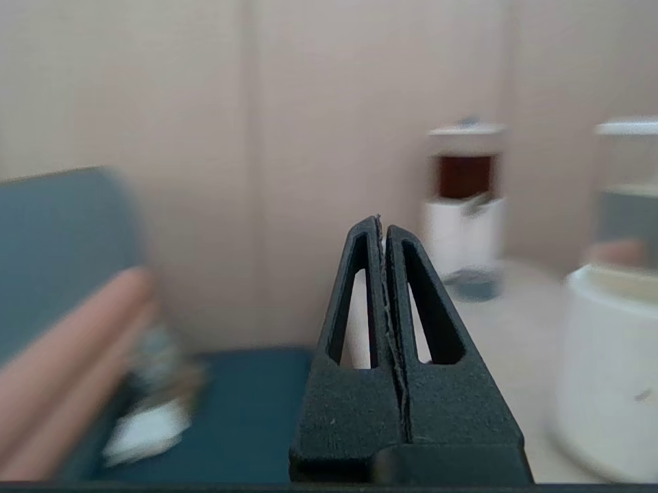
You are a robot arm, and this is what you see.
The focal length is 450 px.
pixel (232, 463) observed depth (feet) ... 3.4
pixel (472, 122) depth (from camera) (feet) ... 4.8
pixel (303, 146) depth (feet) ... 4.7
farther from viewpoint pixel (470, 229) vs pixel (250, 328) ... pixel (250, 328)
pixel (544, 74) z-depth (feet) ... 4.7
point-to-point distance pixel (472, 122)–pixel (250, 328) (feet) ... 3.4
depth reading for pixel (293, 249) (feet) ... 5.0
